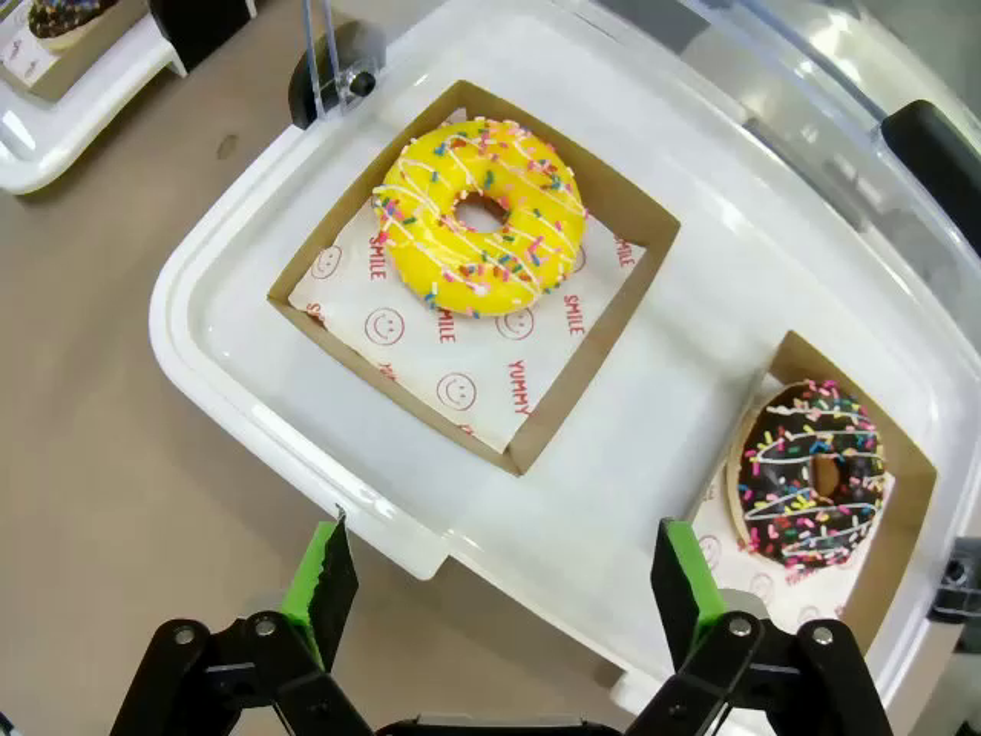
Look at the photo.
The brown cardboard tray @ (610, 198) width? Approx. 135 mm
camera to the brown cardboard tray @ (610, 198) distance pls Approx. 254 mm
Estimate the distance that separates the yellow sprinkled donut @ (468, 272) and the chocolate sprinkled donut @ (805, 494). Approx. 182 mm
